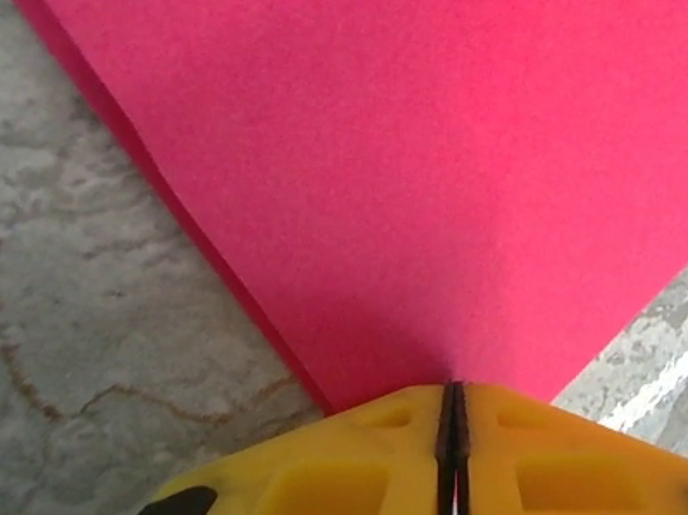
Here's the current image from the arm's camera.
Q1. Tell me the gap between the fingertips and the pink paper at (456, 97).
[1] 21 millimeters
[2] 44 millimeters
A1. 2

